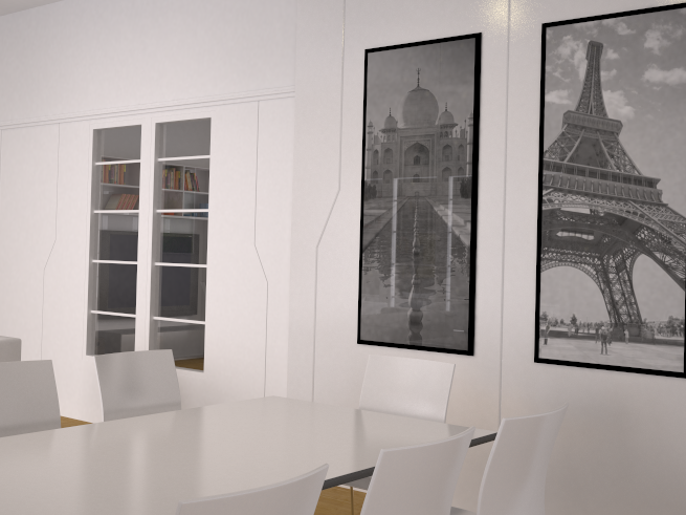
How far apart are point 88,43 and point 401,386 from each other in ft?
15.0

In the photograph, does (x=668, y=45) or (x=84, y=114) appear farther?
(x=84, y=114)

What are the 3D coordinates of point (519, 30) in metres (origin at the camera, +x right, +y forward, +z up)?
(0.95, 5.02, 1.21)

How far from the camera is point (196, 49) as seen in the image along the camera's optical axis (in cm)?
674

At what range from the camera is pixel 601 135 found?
15.5ft

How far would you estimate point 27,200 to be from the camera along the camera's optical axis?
799 cm

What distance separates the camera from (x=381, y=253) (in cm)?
552

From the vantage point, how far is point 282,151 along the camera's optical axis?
6.23 meters

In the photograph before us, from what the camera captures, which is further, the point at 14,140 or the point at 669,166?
the point at 14,140

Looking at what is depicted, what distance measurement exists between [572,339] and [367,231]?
1.40 metres

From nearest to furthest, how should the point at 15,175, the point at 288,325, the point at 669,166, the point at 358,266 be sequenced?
1. the point at 669,166
2. the point at 358,266
3. the point at 288,325
4. the point at 15,175

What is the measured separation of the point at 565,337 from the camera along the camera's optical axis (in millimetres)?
4830

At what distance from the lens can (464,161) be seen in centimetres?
519

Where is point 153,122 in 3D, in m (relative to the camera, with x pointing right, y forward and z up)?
(-1.45, 7.01, 1.03)

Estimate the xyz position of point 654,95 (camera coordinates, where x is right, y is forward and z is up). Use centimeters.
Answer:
(150, 457, 78)

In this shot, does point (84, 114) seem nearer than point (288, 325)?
No

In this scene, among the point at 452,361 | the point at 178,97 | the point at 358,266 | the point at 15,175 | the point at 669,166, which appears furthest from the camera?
the point at 15,175

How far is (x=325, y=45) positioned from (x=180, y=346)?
2.50 meters

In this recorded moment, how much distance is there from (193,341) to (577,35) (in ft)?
11.5

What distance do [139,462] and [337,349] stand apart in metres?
2.78

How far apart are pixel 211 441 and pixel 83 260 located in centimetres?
448

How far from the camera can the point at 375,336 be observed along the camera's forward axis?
5536 mm

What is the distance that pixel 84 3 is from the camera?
755cm
